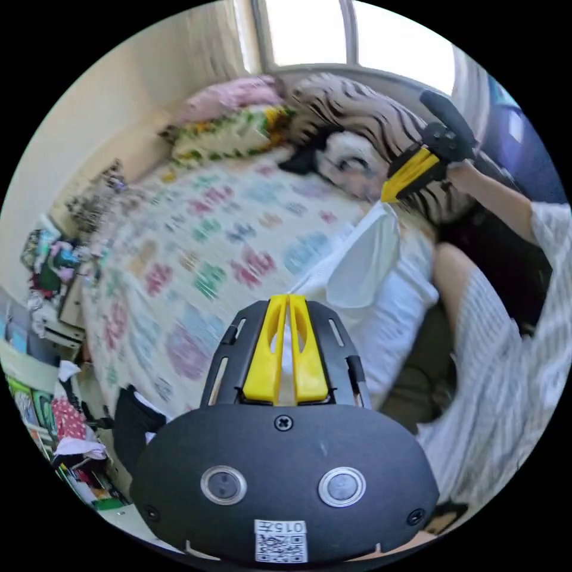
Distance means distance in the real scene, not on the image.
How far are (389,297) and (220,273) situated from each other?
1.561 feet

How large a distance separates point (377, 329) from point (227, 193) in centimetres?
73.9

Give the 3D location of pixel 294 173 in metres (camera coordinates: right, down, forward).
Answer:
(0.023, -0.527, 0.638)

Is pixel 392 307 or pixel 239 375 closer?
pixel 239 375

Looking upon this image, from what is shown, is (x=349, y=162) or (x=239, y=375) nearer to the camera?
(x=239, y=375)

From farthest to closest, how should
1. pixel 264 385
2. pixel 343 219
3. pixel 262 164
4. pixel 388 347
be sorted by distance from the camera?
1. pixel 262 164
2. pixel 343 219
3. pixel 388 347
4. pixel 264 385

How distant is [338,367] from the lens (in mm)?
70

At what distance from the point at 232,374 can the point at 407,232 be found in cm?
64.0

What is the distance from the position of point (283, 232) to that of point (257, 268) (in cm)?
14.5

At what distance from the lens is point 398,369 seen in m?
0.360

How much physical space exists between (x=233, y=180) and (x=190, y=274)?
51.0cm

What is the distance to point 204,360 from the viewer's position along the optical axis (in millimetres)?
373

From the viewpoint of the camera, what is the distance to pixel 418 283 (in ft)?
1.330

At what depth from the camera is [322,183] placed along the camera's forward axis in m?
0.595

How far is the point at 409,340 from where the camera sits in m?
0.369

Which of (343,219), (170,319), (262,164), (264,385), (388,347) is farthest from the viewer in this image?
(262,164)

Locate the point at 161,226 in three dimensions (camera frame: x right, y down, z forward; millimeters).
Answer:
(-588, -299, 603)

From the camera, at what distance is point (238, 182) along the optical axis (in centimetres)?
64.9

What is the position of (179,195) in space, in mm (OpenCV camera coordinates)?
(-583, -514, 688)

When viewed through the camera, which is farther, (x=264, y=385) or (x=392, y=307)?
(x=392, y=307)

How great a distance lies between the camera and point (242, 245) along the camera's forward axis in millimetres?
491

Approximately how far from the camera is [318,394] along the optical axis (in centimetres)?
6.0

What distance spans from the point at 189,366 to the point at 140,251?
0.598 metres
